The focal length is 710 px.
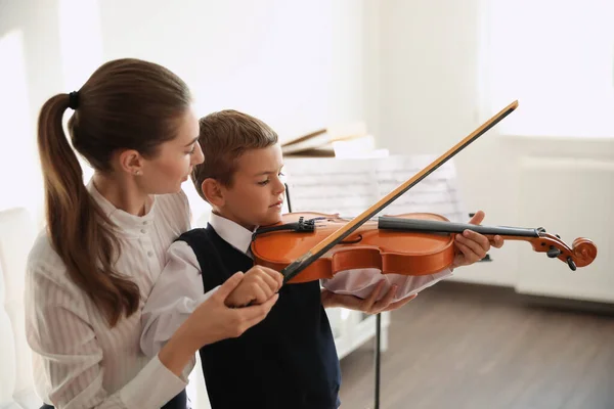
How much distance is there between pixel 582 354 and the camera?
3.02 meters

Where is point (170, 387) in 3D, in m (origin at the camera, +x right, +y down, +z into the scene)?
(-0.21, 0.29, 1.11)

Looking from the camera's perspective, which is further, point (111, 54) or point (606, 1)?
point (606, 1)

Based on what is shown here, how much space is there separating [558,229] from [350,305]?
7.37ft

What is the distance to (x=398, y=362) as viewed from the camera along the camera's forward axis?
2998 mm

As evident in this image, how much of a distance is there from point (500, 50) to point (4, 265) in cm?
273

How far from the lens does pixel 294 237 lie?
1.47m

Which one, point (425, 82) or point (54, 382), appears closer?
point (54, 382)

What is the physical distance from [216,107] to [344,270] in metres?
1.06

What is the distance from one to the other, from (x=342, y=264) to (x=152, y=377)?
1.51ft

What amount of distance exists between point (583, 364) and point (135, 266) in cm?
229

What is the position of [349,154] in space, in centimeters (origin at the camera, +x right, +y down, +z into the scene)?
(14, -16, 227)

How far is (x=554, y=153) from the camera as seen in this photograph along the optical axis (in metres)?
3.50

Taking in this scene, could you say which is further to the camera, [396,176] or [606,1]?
[606,1]

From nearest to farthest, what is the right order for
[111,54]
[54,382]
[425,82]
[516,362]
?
[54,382] → [111,54] → [516,362] → [425,82]

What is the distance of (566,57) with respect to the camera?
3.37 meters

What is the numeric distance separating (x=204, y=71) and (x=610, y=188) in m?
2.08

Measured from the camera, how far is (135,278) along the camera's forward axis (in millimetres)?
1220

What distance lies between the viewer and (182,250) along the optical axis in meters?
1.29

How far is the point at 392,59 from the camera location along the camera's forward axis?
3.76 metres

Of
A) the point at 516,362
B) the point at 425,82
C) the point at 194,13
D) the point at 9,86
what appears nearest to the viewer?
the point at 9,86

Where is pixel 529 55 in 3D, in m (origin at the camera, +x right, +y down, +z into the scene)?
(1.08, -0.72, 3.44)

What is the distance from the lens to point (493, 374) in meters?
2.86
